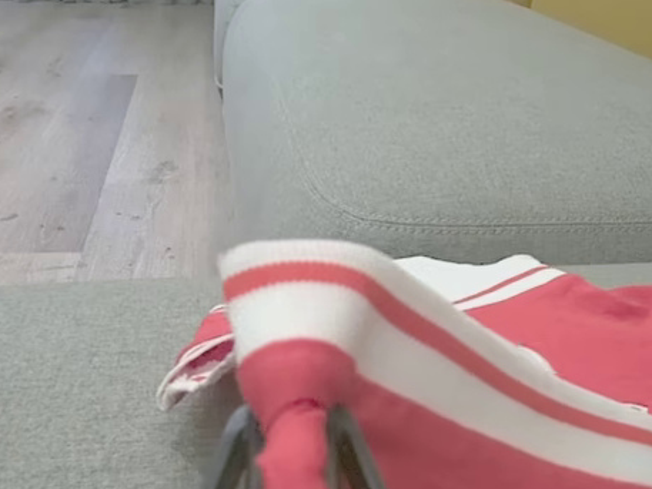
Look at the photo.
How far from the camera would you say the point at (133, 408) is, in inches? Close to 9.0 in.
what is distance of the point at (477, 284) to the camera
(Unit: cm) It's roughly 31.4 cm from the lens.
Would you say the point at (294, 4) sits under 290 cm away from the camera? Yes
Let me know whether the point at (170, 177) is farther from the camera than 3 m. No
